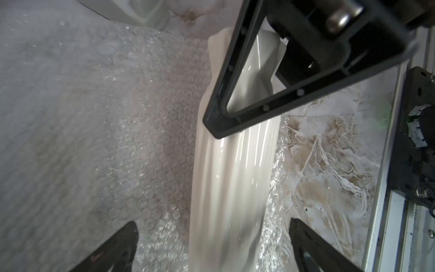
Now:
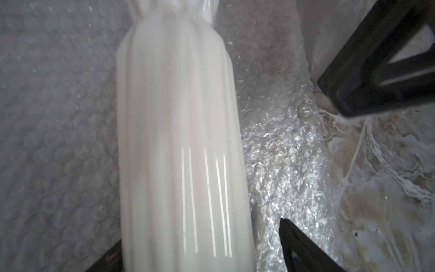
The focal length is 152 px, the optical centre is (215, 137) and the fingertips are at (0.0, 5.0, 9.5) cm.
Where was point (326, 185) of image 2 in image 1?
[288, 175]
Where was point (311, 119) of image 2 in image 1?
[281, 132]
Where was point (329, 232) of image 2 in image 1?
[287, 205]
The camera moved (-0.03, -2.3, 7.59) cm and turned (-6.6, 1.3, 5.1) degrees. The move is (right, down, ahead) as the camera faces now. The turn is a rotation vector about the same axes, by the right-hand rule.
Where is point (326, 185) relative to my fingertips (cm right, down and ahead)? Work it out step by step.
Match in image 1: (288, 175)
Lens distortion: small
Without the rotation = (288, 175) rotated by (6.6, -1.3, -5.1) degrees = (285, 150)
Shift in x = 285 − 326 = -41 px
Pixels from centre = 285 − 215 = 70 px
Depth = (focal length × move right − pixels from centre × move ahead) ÷ shift = (152 × (-0.03) − 70 × 7.59) ÷ (-41) = (-4.56 − 531.3) ÷ (-41) = -535.86 ÷ (-41) = 13.1 cm
Right of the camera ≈ 9.6 cm
Down from the camera ≈ 3.8 cm
From the fingertips = (right, down, depth) − fingertips = (9.6, 3.8, 13.1) − (0.0, 5.0, 9.5) = (9.6, -1.2, 3.6) cm
If I closed now, would that point be between the fingertips? no
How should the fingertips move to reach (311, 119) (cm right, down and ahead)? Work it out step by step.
Match in image 1: (281, 132)
Lens distortion: small
Without the rotation = (281, 132) rotated by (6.6, -1.3, -5.1) degrees = (276, 109)
Shift in x = 276 − 311 = -35 px
Pixels from centre = 276 − 215 = 61 px
Depth = (focal length × move right − pixels from centre × move ahead) ÷ shift = (152 × (-0.03) − 61 × 7.59) ÷ (-35) = (-4.56 − 462.99) ÷ (-35) = -467.55 ÷ (-35) = 13.4 cm
Right of the camera = (x − centre x) × depth ÷ focal length = (311 − 215) × 13.4 ÷ 152 = 8.5 cm
Down from the camera = (y − centre y) × depth ÷ focal length = (119 − 137) × 13.4 ÷ 152 = -1.6 cm
From the fingertips = (right, down, depth) − fingertips = (8.5, -1.6, 13.4) − (0.0, 5.0, 9.5) = (8.5, -6.6, 3.9) cm
If I closed now, would that point be between the fingertips? no
